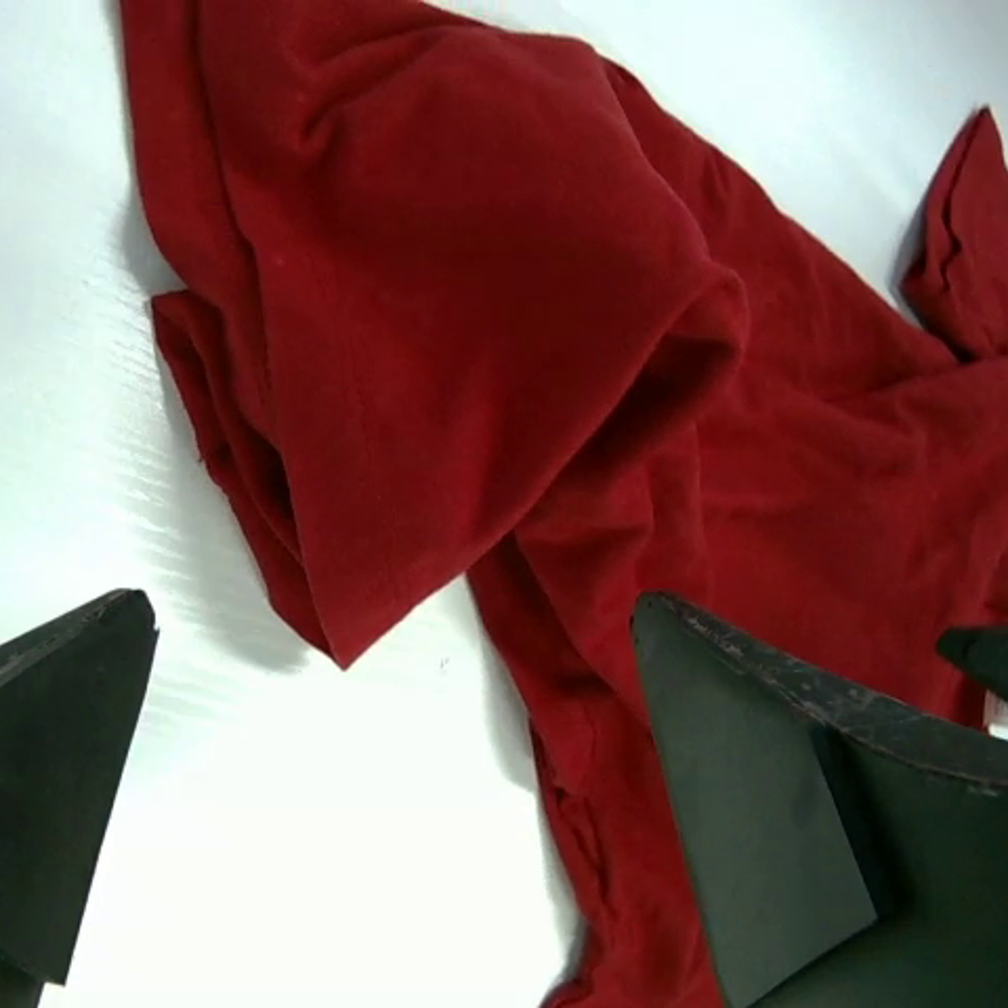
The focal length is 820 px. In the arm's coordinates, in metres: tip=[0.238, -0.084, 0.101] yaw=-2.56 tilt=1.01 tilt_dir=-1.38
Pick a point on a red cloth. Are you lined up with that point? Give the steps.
Red cloth: at (496, 330)
Where the gripper would land if it went straight down: (224, 578)
Error right in the picture ≈ 0.046 m
Error up in the picture ≈ 0.062 m
Picture right, in the arm's axes = (cos(yaw), sin(yaw)) = (cos(-2.56), sin(-2.56)) = (-0.836, -0.549)
Picture up, in the arm's axes = (-sin(yaw), cos(yaw)) = (0.549, -0.836)
Move = error right × picture right + error up × picture up = 0.046 × (-0.836, -0.549) + 0.062 × (0.549, -0.836) = (-0.004, -0.077) m
New position = tip + move = (0.238, -0.084) + (-0.004, -0.077) = (0.234, -0.161) m
Length of the move = √((-0.004)² + (-0.077)²) = 0.077 m
Lined up (within 0.02 m)? 0.077 ≥ 0.02, so no
